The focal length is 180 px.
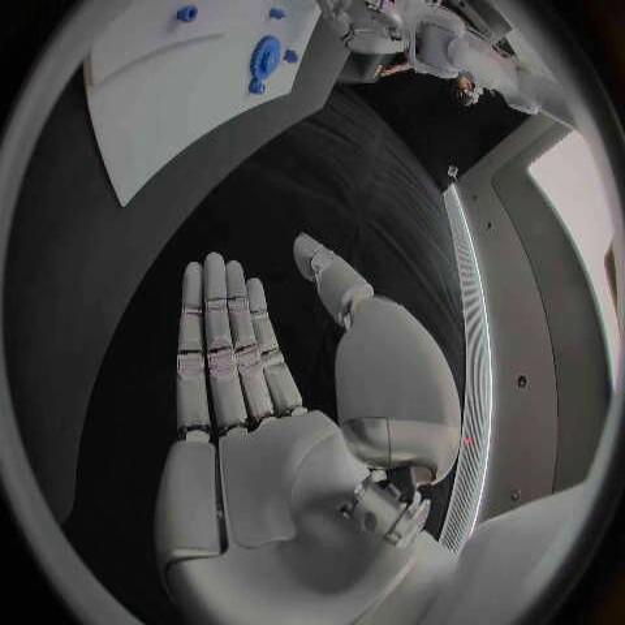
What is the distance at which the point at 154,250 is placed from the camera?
0.200 meters
